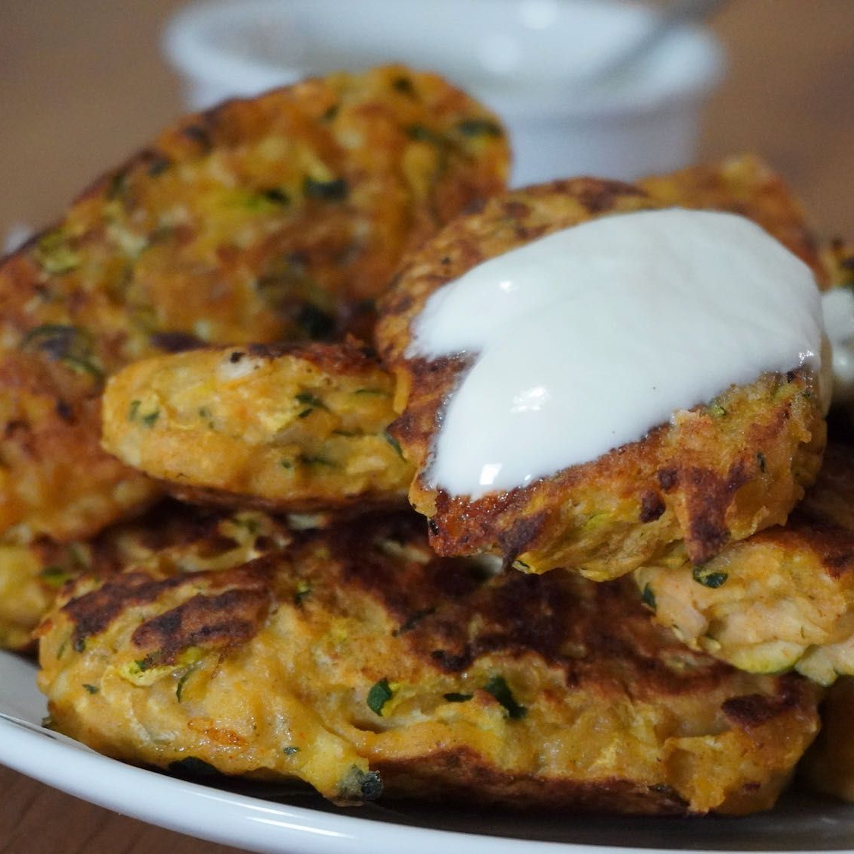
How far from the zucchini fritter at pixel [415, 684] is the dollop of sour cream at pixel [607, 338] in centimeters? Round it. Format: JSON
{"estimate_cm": 4}
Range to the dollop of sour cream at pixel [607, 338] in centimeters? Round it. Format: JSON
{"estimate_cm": 21}
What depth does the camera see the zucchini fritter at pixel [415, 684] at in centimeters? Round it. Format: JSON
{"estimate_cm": 22}
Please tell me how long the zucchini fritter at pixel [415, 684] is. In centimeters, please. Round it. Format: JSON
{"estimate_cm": 8}
